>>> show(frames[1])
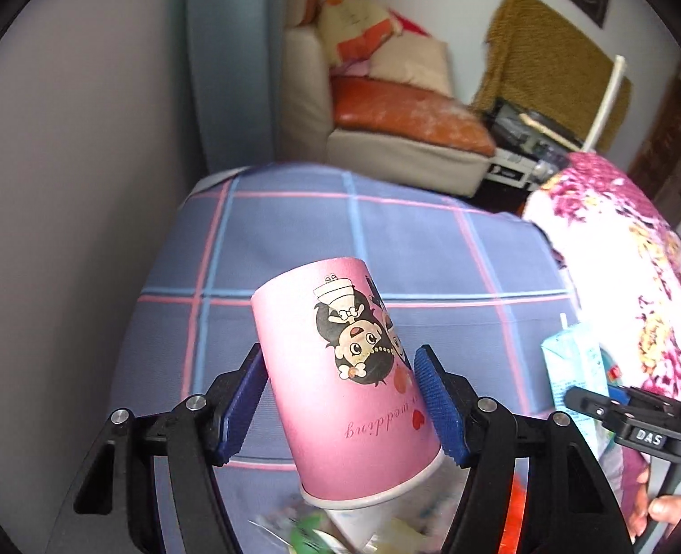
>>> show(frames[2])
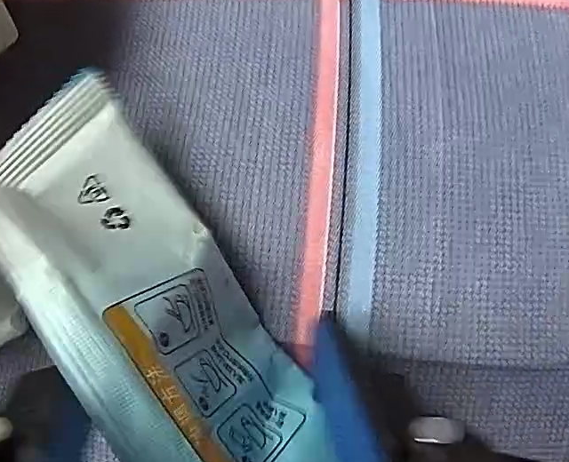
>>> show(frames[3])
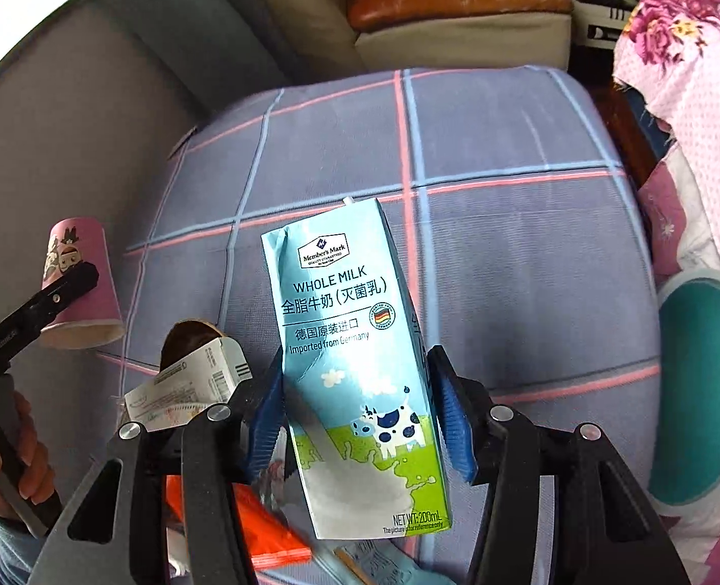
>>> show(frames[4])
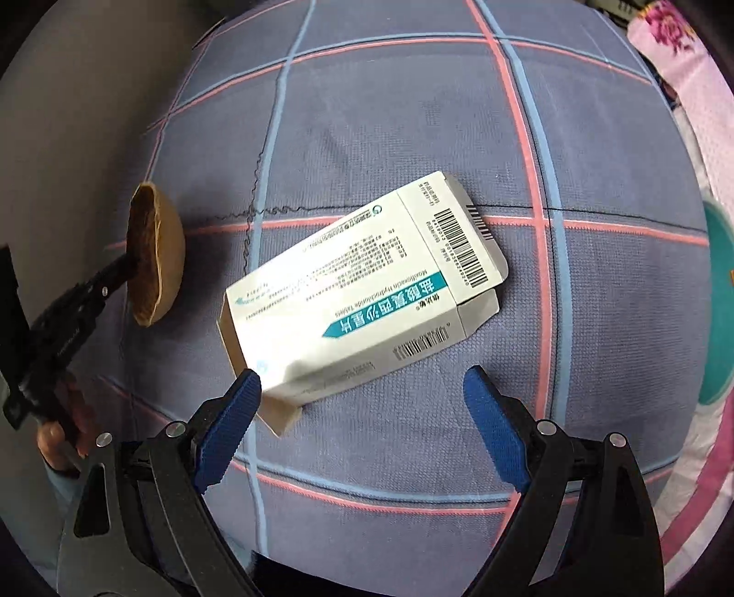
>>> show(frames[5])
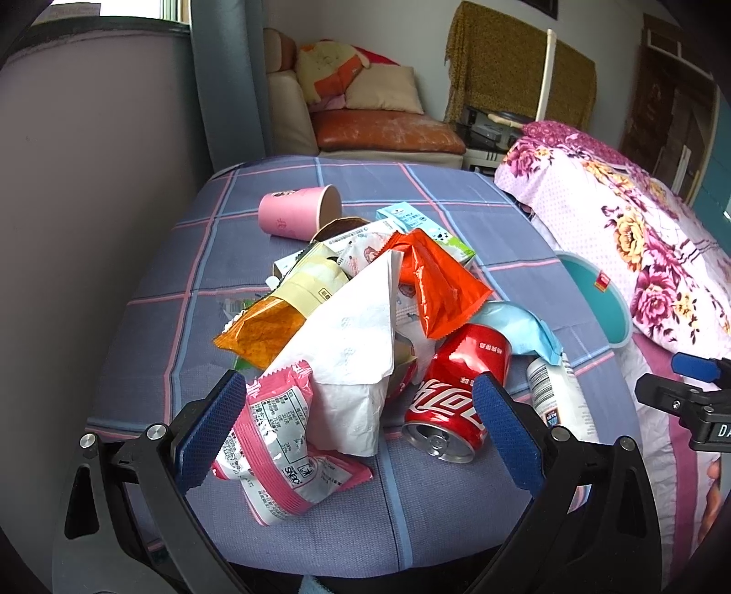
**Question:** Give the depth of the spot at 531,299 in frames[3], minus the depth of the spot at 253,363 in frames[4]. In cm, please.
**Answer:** 4 cm.

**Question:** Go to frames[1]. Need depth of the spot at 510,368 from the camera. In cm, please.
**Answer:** 25 cm.

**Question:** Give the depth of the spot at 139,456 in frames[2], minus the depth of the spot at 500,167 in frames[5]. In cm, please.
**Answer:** -66 cm.

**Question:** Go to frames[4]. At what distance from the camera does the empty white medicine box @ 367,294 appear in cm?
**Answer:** 12 cm.

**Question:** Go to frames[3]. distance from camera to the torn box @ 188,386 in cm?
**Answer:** 18 cm.

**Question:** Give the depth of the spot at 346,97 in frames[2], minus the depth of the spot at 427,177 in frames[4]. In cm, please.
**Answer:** 3 cm.

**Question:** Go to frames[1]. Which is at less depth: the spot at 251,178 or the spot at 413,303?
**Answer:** The spot at 413,303.

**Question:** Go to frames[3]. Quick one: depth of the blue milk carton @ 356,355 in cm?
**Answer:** 10 cm.

